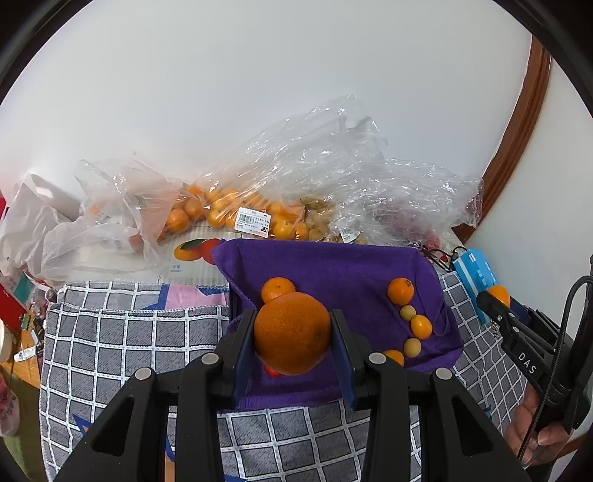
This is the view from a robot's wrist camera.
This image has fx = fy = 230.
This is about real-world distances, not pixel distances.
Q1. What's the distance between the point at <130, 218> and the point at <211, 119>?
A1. 0.210 m

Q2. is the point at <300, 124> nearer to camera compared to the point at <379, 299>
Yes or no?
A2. yes

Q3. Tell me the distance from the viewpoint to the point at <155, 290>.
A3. 0.259 m

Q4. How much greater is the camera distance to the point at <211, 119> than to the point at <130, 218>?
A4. 0.100 m

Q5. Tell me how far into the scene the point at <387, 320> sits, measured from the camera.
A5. 0.305 m

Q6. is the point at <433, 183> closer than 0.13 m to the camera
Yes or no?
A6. no

